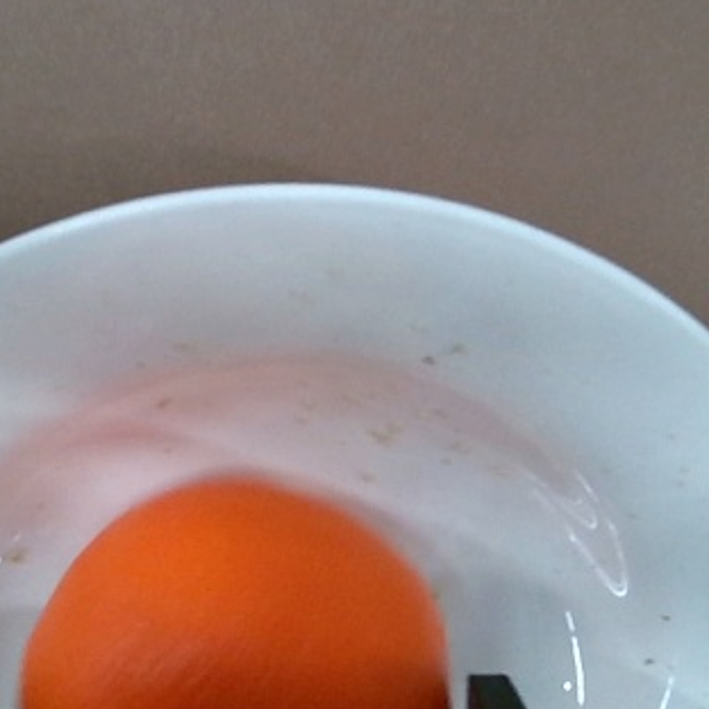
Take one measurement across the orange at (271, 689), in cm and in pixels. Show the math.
Real size ≈ 6.7 cm
Endpoints: (21, 689), (446, 689)
Size in pixels = 446 - 21 = 425 px
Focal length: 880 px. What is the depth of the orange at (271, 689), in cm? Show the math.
Distance = focal length × real size / size in pixels = 880 × 6.7 / 425 = 13.9 cm
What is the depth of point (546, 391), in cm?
15.4
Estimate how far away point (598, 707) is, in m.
0.18
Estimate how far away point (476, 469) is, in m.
0.17
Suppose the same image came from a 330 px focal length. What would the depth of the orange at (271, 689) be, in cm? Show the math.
Distance = focal length × real size / size in pixels = 330 × 6.7 / 425 = 5.2 cm
